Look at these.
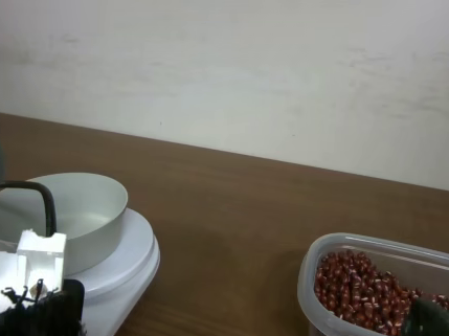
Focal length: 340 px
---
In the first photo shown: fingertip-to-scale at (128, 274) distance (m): 0.236
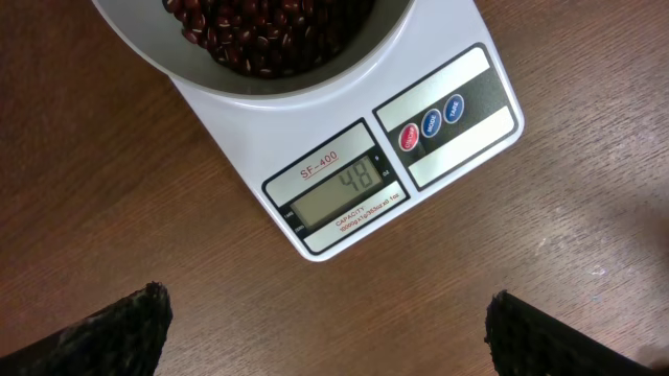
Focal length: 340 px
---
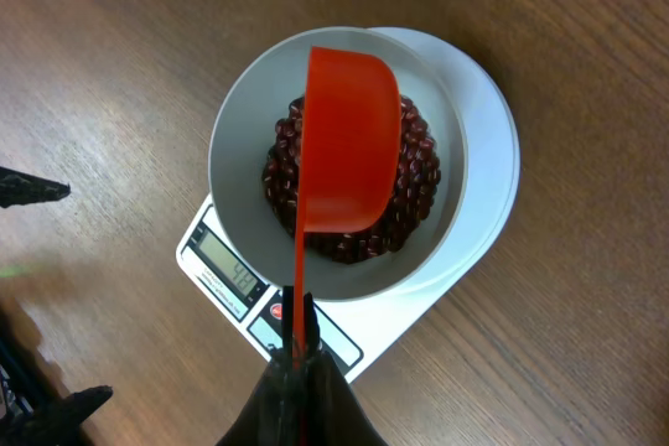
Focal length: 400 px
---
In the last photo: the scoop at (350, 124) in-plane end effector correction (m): 0.009 to the right / 0.054 up
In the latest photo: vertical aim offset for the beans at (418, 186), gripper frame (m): 0.005 up
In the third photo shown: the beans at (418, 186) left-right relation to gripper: right
